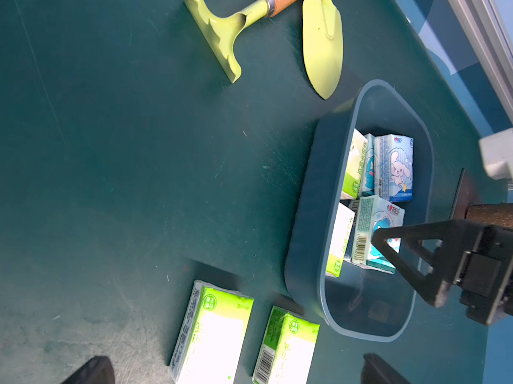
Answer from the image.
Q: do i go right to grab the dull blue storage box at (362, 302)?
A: yes
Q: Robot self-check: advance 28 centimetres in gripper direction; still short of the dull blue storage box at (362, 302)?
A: no
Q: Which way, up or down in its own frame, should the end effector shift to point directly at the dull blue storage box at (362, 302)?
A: down
